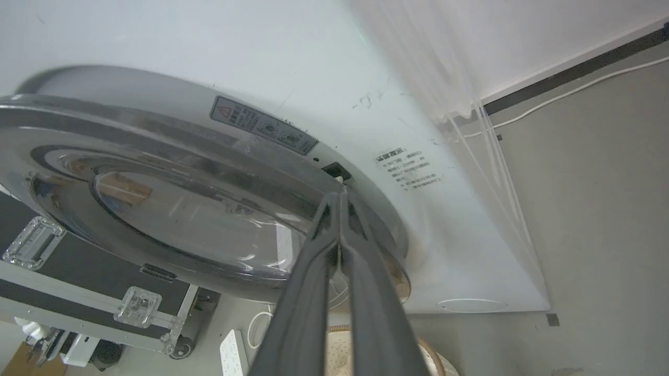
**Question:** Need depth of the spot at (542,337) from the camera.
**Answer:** 429 millimetres

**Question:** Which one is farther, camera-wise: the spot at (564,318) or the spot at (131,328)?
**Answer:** the spot at (131,328)

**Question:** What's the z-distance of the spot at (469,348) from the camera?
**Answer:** 490 millimetres

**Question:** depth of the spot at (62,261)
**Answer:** 678 millimetres

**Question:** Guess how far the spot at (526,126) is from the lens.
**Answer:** 667 millimetres

